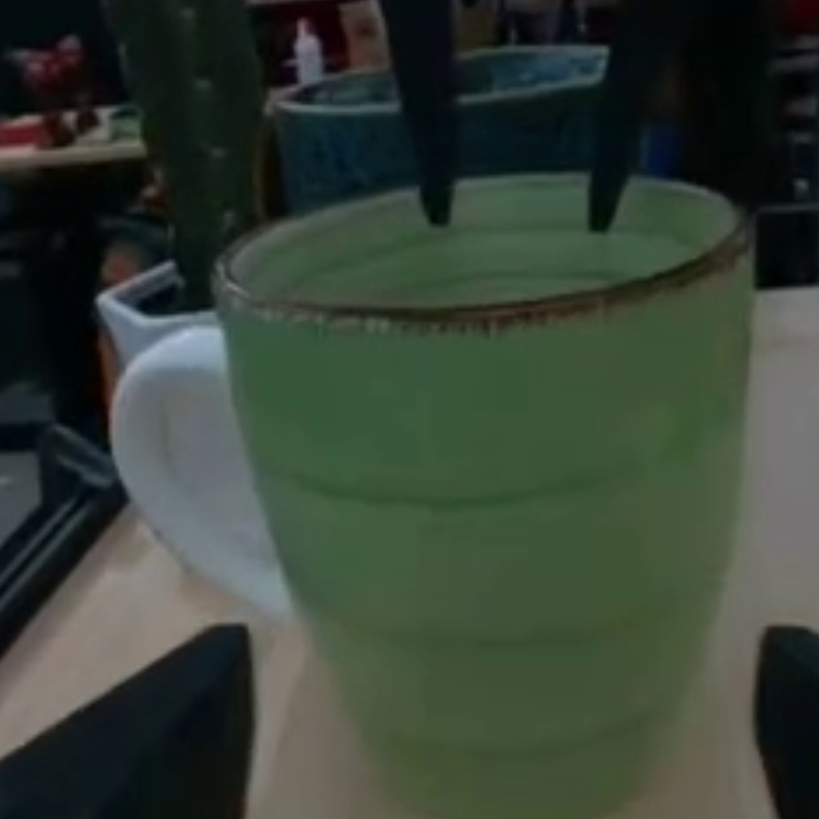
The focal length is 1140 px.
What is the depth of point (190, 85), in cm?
53.7
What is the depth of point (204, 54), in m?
0.536
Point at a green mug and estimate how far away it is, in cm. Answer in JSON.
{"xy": [488, 498], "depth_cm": 16.5}
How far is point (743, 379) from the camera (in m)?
0.183
